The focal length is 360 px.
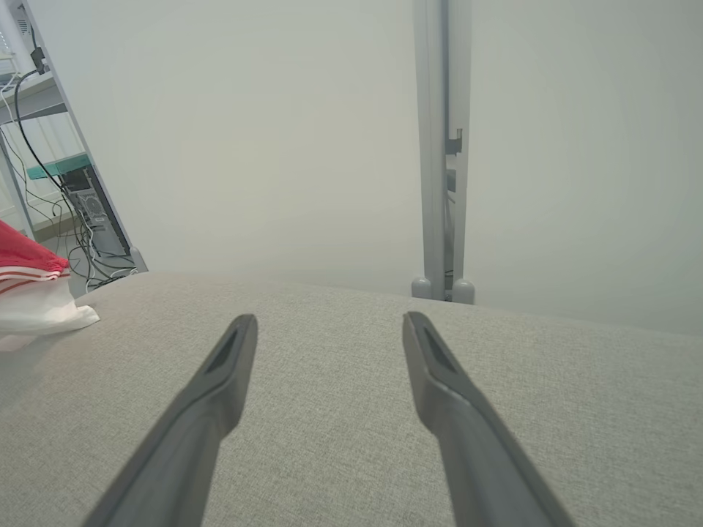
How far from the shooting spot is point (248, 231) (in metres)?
0.87

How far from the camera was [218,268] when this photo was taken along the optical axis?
0.99m

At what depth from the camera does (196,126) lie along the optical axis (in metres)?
0.79

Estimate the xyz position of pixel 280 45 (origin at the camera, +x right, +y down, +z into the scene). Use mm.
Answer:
(-122, -369, 631)

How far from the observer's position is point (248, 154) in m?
0.76

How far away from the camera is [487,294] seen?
67.6 cm

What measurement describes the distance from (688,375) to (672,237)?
0.32m

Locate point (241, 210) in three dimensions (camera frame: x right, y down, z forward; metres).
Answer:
(-0.263, -0.124, 0.848)

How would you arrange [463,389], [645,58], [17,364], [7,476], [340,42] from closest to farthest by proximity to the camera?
[463,389]
[7,476]
[17,364]
[645,58]
[340,42]

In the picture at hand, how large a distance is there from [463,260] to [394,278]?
0.457ft

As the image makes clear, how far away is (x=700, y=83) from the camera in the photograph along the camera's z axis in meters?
0.43

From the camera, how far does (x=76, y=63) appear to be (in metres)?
0.87

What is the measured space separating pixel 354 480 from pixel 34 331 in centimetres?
45.6

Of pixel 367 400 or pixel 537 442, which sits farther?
pixel 367 400

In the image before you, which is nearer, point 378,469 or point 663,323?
point 378,469

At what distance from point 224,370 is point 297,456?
186mm

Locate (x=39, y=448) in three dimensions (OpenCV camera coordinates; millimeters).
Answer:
(-258, 152, 263)

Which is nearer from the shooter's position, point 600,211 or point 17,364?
point 17,364

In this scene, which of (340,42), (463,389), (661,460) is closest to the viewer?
(463,389)

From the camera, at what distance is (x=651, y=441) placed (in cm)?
22.2

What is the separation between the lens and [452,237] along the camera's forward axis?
66.5cm

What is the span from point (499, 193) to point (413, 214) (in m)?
0.14

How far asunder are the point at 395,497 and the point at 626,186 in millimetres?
516
